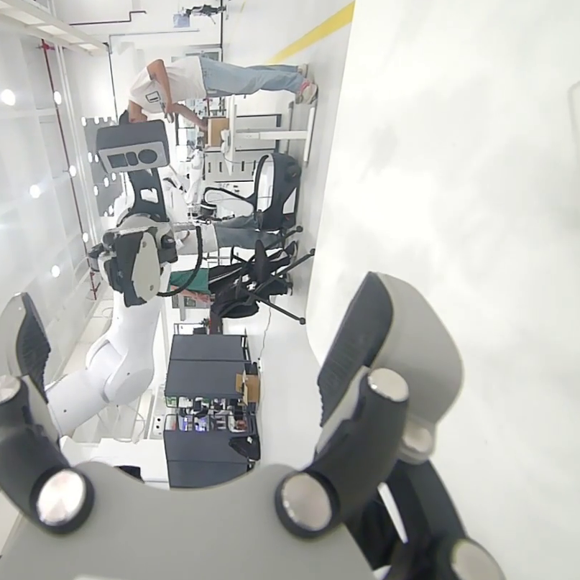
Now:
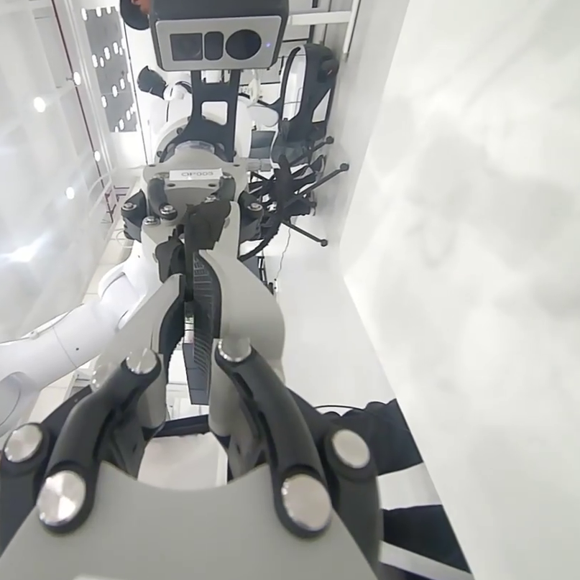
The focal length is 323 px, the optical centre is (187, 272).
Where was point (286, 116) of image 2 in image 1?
[260, 207]
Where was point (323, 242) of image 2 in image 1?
[302, 320]
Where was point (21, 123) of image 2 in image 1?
[15, 206]
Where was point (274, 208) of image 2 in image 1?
[253, 288]
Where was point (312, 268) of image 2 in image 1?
[295, 347]
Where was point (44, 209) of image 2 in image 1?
[27, 286]
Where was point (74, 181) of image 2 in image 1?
[60, 260]
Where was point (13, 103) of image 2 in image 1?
[10, 190]
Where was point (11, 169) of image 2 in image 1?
out of view
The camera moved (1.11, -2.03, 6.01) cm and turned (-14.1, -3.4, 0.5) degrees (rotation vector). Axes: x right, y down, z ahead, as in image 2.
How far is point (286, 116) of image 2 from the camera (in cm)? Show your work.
Same point in image 1: (260, 207)
Lens distortion: small
With the camera's turn undone = (260, 207) rotated by (14.1, 3.4, -0.5) degrees = (287, 115)
Disparity in x = 287 - 286 = 1 px, too small to triangulate
Depth: about 266.5 cm
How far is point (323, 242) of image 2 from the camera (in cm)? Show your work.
Same point in image 1: (302, 320)
Lens distortion: small
With the camera's turn undone = (302, 320) rotated by (14.1, 3.4, -0.5) degrees = (323, 239)
Disparity in y = 239 - 242 = -3 px, too small to triangulate
Depth: about 259.9 cm
